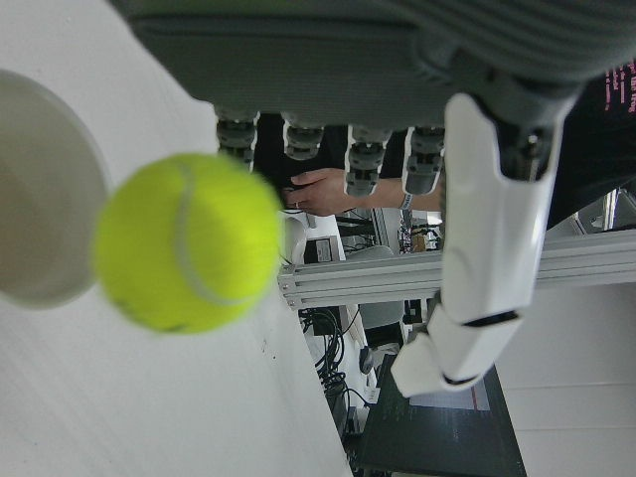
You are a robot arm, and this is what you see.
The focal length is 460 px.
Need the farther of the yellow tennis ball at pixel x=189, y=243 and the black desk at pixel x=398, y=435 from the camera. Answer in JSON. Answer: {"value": "black desk"}
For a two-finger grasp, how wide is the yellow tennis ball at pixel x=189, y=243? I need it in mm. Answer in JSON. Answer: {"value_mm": 49}
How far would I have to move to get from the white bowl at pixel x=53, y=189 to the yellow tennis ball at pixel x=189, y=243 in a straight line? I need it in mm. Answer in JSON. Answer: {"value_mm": 153}
